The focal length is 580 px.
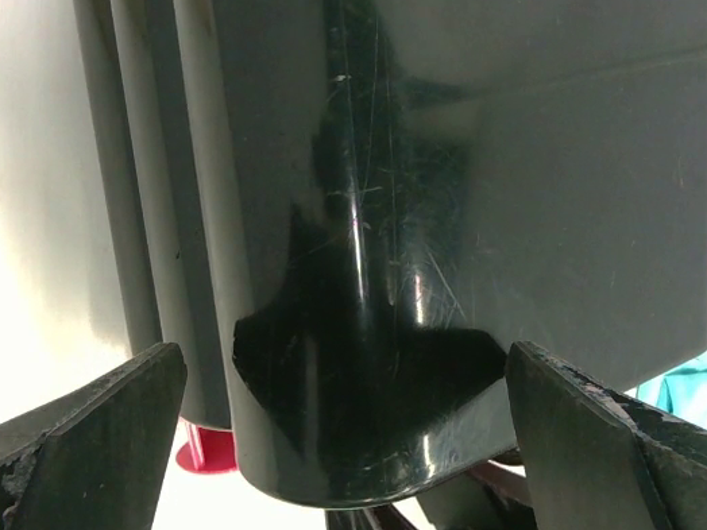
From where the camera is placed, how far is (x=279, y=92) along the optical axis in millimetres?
120

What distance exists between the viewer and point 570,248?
0.16 metres

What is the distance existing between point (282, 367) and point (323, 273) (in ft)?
0.08

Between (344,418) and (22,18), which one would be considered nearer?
(344,418)

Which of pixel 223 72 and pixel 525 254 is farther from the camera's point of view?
pixel 525 254

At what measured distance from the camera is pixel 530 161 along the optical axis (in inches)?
5.96

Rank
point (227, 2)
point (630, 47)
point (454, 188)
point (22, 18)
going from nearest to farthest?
point (227, 2), point (454, 188), point (630, 47), point (22, 18)

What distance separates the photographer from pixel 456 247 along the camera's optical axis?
5.50 inches

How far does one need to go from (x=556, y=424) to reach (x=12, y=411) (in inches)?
9.23

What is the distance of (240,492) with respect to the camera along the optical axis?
31.4 cm

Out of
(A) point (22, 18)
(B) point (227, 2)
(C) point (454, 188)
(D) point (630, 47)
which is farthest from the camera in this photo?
(A) point (22, 18)

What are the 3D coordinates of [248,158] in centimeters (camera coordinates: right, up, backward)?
(-2.2, 2.3, -12.4)

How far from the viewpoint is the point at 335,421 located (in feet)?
0.43

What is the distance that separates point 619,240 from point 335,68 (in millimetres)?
104

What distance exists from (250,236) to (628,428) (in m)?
0.08

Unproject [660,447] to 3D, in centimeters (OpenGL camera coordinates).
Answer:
(4.2, -2.5, -7.8)

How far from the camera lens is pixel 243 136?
0.12 meters

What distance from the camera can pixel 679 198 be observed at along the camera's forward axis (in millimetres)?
189

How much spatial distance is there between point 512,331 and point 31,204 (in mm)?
207

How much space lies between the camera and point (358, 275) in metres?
0.13

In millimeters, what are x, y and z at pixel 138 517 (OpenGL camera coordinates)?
(-42, -50, -113)

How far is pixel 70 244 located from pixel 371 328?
7.18 inches
